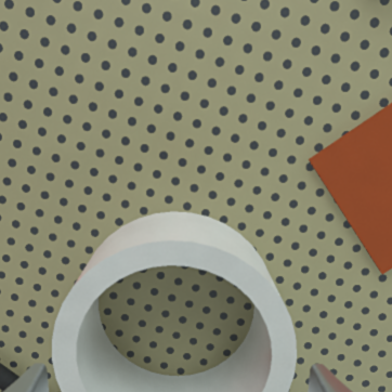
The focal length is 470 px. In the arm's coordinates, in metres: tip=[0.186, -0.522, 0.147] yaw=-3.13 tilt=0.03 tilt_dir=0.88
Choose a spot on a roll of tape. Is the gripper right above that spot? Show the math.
Roll of tape: pixel (134, 386)
Where the gripper would land: (180, 286)
Gap right in the image ≈ -0.021 m
Gap up in the image ≈ -0.043 m
Image right, in the arm's axes = (cos(yaw), sin(yaw)) = (cos(-3.13), sin(-3.13)) = (-1.000, -0.012)
Image up, in the arm's axes = (-sin(yaw), cos(yaw)) = (0.012, -1.000)
Move = gap right · image right + gap up · image up = -0.021 · (-1.000, -0.012) + (-0.043) · (0.012, -1.000) = (0.020, 0.043) m
New position = tip + move = (0.186, -0.522) + (0.020, 0.043) = (0.206, -0.479) m
Length of the move = √(0.020² + 0.043²) = 0.047 m
Lined up (within 0.02 m)? 0.047 ≥ 0.02, so no
